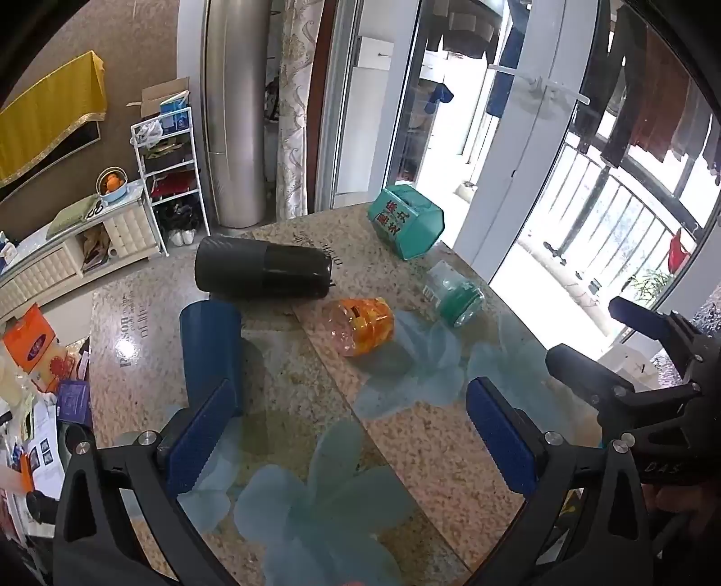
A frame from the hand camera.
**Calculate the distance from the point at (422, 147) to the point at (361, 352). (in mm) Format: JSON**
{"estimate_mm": 1901}

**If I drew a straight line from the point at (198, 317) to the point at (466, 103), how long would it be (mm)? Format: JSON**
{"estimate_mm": 2604}

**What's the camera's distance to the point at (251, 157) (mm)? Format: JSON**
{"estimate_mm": 1362}

